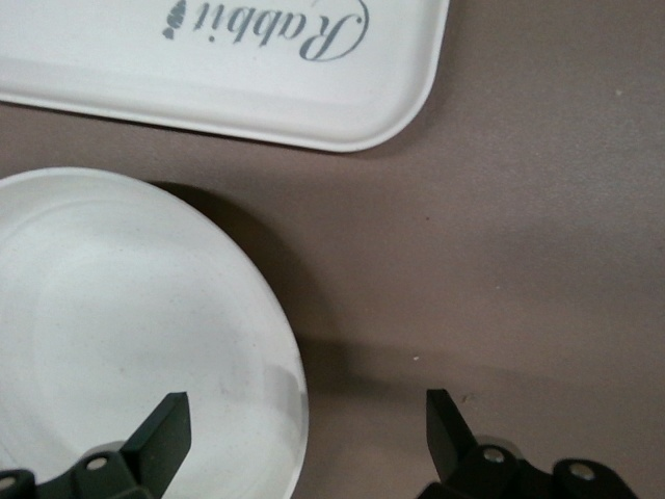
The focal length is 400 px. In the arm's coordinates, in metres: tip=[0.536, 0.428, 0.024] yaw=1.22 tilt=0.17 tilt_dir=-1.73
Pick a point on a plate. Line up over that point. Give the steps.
Plate: pixel (132, 304)
Where the gripper would land: (308, 397)
Gap right in the picture ~ -0.093 m
Gap up in the picture ~ 0.030 m
Picture right, in the arm's axes = (cos(yaw), sin(yaw)) = (cos(1.22), sin(1.22)) = (0.344, 0.939)
Picture up, in the arm's axes = (-sin(yaw), cos(yaw)) = (-0.939, 0.344)
Move = gap right * picture right + gap up * picture up = -0.093 * (0.344, 0.939) + 0.030 * (-0.939, 0.344) = (-0.060, -0.077) m
New position = tip + move = (0.536, 0.428) + (-0.060, -0.077) = (0.476, 0.351) m
Length of the move = sqrt((-0.060)**2 + (-0.077)**2) = 0.098 m
Already lined up (within 0.02 m)? 0.098 >= 0.02, so no
